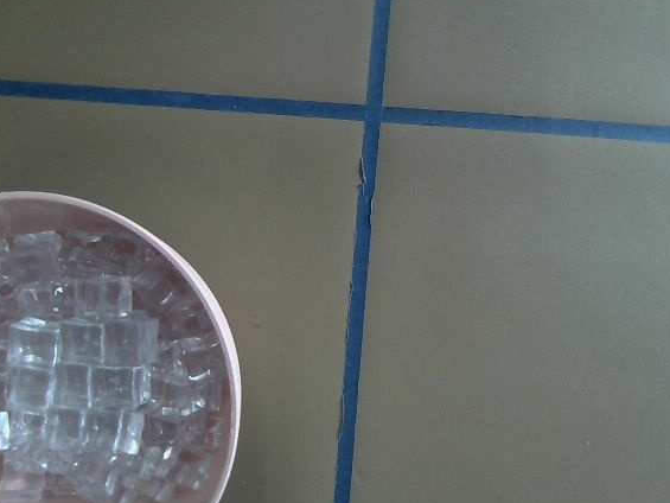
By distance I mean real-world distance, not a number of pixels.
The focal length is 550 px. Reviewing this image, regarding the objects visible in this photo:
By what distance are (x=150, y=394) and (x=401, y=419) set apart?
0.504 ft

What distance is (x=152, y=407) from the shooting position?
303mm

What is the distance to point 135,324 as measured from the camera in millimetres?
299

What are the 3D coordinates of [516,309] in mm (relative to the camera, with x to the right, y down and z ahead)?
(115, 36, 344)

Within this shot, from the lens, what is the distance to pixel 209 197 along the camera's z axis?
0.353m

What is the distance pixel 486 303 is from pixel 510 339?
1.09 inches

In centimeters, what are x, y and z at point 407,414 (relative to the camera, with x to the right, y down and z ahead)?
(4.6, 10.4, 34.9)

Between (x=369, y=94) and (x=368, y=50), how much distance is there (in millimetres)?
27

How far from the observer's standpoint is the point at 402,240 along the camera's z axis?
34.7cm

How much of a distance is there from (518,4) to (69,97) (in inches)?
11.47

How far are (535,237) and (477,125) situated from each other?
0.080 meters

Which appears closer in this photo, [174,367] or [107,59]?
[174,367]

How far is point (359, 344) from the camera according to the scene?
350 millimetres

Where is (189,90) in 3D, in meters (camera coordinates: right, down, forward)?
(-0.093, -0.102, 0.352)

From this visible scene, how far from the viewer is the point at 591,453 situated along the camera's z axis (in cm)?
34.3

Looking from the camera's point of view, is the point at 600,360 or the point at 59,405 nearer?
the point at 59,405

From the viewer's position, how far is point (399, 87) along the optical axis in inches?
13.56

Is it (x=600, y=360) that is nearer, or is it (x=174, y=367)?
(x=174, y=367)

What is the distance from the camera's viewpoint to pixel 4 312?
0.312m

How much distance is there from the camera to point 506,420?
346 millimetres

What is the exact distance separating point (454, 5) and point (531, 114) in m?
0.084
